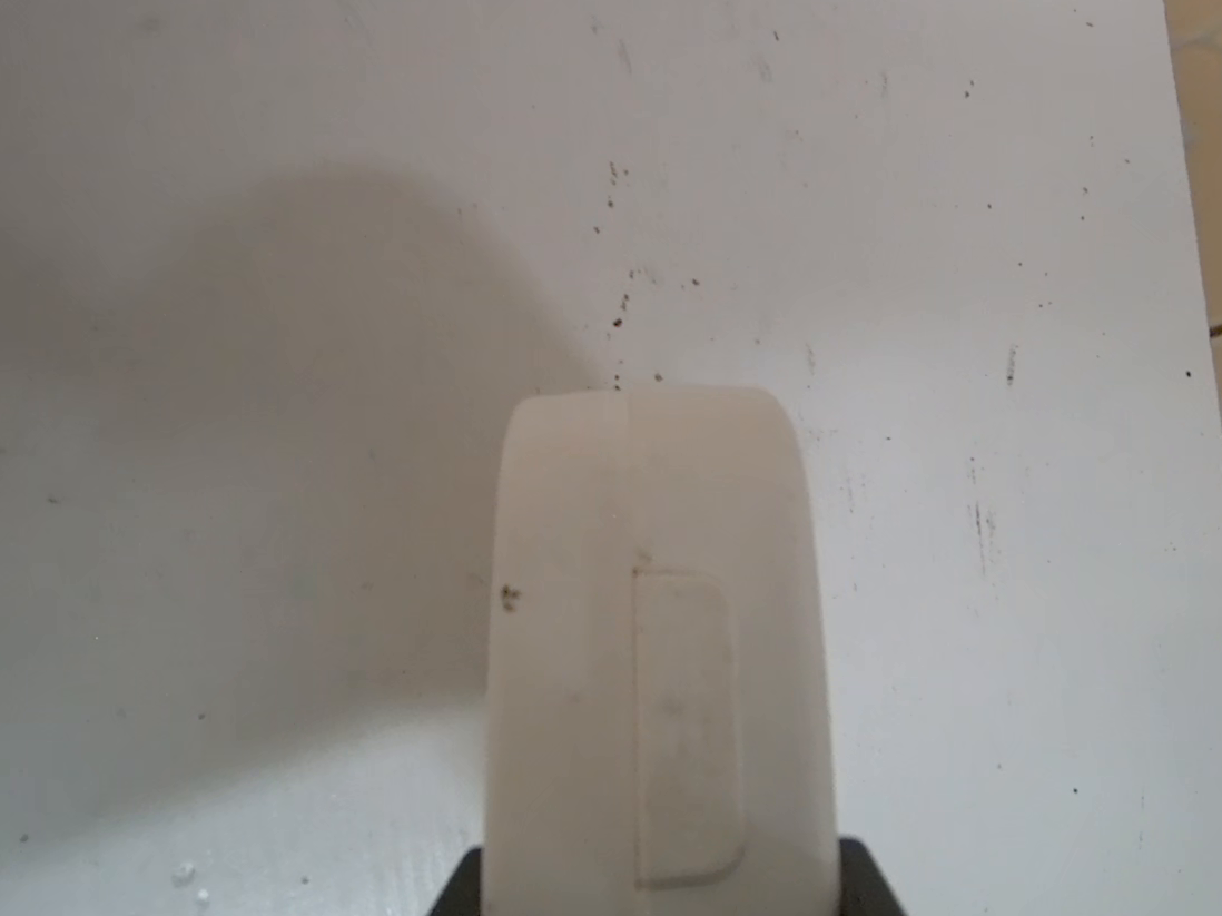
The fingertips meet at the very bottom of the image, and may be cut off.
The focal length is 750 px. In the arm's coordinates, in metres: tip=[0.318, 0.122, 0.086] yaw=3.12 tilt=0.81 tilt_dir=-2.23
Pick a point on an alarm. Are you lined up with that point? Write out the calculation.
Alarm: pixel (663, 741)
Where the gripper would land if lowered straight down: (648, 899)
Offset right in the picture ≈ -0.008 m, after correcting for the viewing angle (in raw pixels, the point is right of the landing spot)
Offset up in the picture ≈ 0.022 m
Picture right, in the arm's axes = (cos(yaw), sin(yaw)) = (cos(3.12), sin(3.12)) = (-1.000, 0.022)
Picture up, in the arm's axes = (-sin(yaw), cos(yaw)) = (-0.022, -1.000)
Move = offset right × picture right + offset up × picture up = -0.008 × (-1.000, 0.022) + 0.022 × (-0.022, -1.000) = (0.008, -0.022) m
Target = tip + move = (0.318, 0.122) + (0.008, -0.022) = (0.326, 0.100) m
Length of the move = √(0.008² + (-0.022)²) = 0.023 m
Lined up (within 0.02 m)? 0.023 ≥ 0.02, so no
